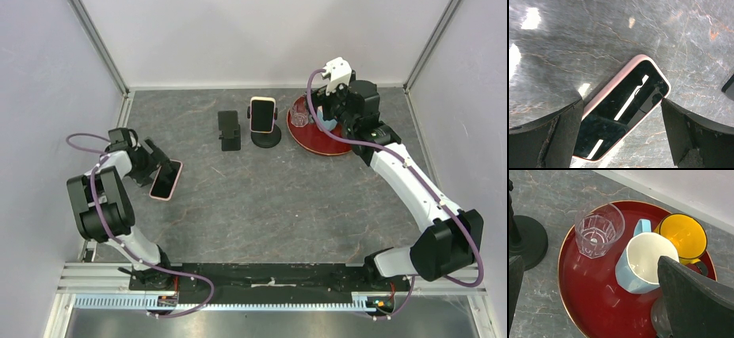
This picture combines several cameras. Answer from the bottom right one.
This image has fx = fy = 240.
Q1. In order to align with the blue mug located at [643, 262], should the arm translate left or right?
A1. Right.

Q2. how far do the fingers have to go forward to get to the round-based stand located at [522, 243]
(in cm) A rough figure will do.
A2. 18 centimetres forward.

Q3. Figure out the distance from the fingertips to the red tray located at [594, 320]. (in cm) A rough figure will do.
A3. 29 centimetres, roughly.

Q4. how far ahead of the gripper tips is the yellow mug located at [682, 236] along its axis
(in cm) A rough figure will do.
A4. 20 centimetres from the fingertips.

Q5. Sideways adjustment for the round-based stand located at [522, 243]? (in cm) A rough figure will do.
A5. About 13 centimetres left.

Q6. Am I to the right of the yellow mug located at [682, 236], meaning I should slide left? Reply YES or NO.
A6. NO

